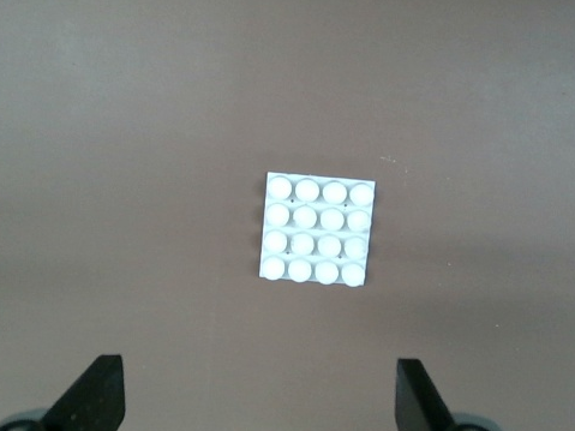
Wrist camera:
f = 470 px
How far away from the viewer does the spot at pixel (101,39) sit?
Answer:
approx. 52.4 centimetres
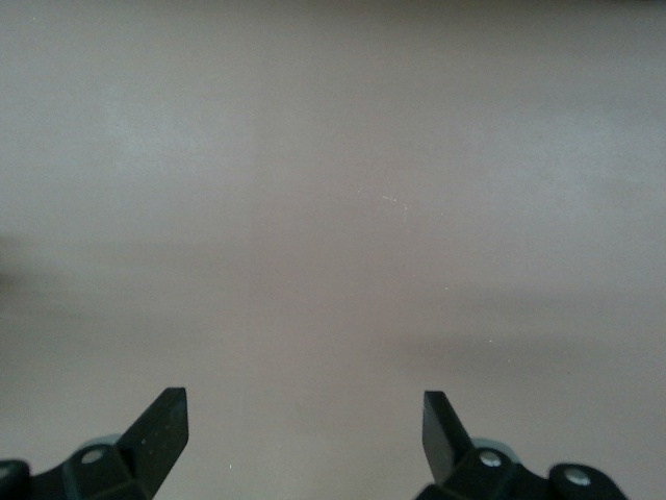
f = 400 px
How far away from the viewer does the spot at pixel (129,209) sit?
Answer:
approx. 55.5 centimetres
